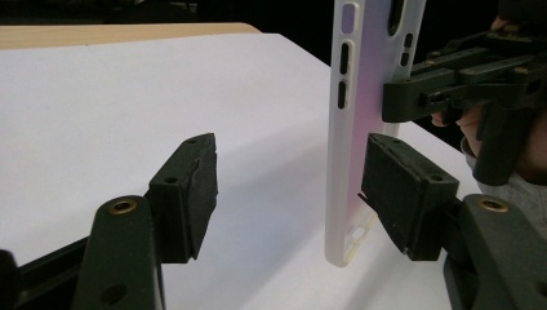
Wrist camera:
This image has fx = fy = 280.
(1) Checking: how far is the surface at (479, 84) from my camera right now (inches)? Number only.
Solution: 5.9
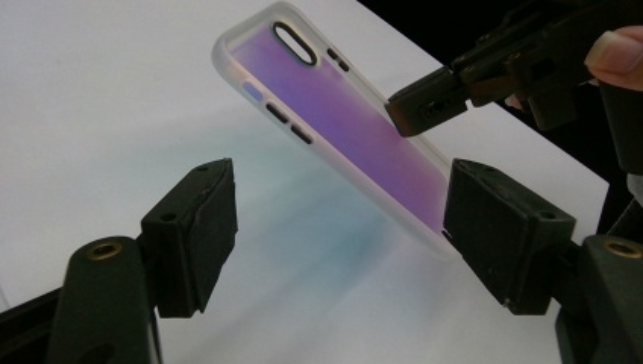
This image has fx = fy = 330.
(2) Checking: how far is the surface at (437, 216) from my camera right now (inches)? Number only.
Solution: 6.9
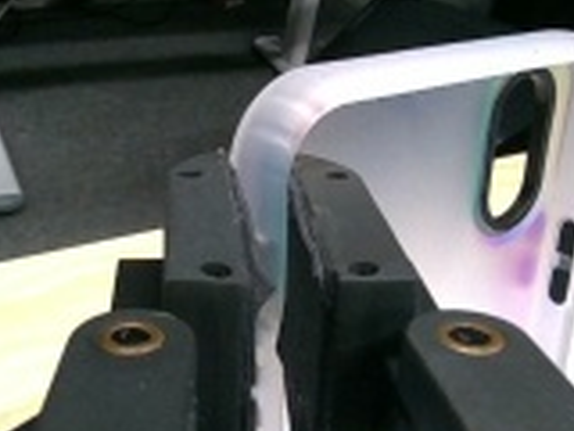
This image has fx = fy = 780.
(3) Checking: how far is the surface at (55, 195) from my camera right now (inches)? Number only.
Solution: 52.9
